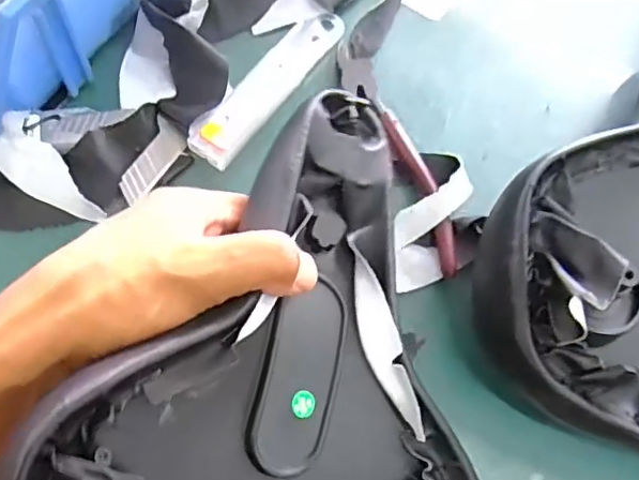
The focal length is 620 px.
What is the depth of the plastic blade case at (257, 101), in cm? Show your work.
Opposite edges: (331, 13), (201, 158)
Physical size ≈ 11.4 cm
Apparent size = √((331 − 201)² + (158 − 13)²) = 195 px
Distance = focal length × physical size / apparent size = 620 × 11.4 / 195 = 36.2 cm
